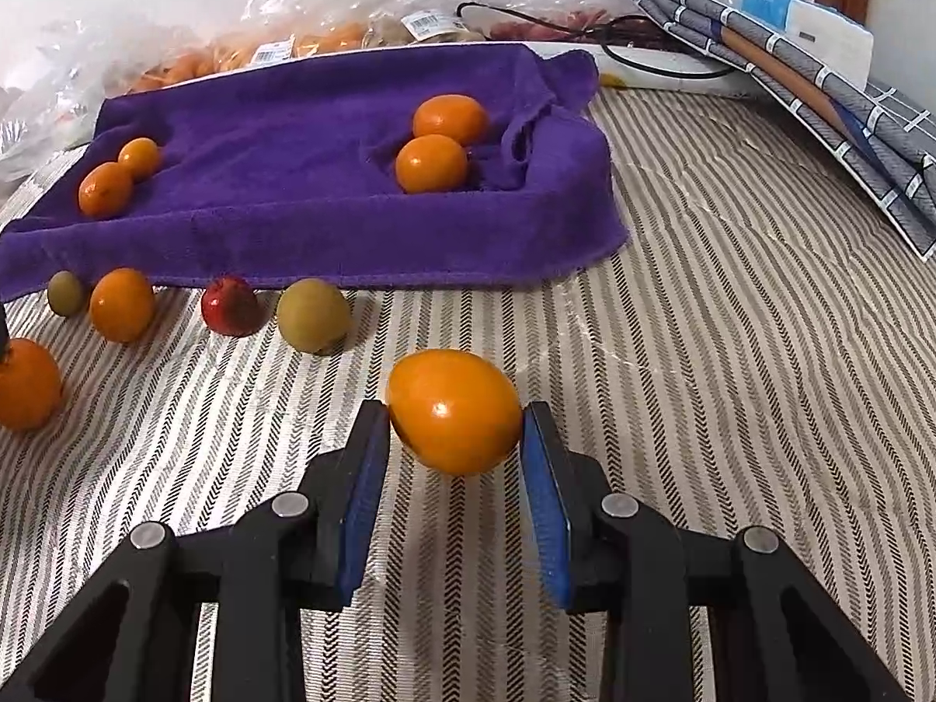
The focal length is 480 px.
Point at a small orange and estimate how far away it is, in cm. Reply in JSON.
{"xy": [455, 117], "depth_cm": 23.7}
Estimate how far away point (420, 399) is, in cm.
11.0
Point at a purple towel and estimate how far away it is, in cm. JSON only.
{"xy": [274, 186], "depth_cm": 25.0}
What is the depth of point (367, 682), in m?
0.090
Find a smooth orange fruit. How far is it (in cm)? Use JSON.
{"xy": [455, 411], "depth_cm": 10.6}
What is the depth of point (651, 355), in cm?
15.8
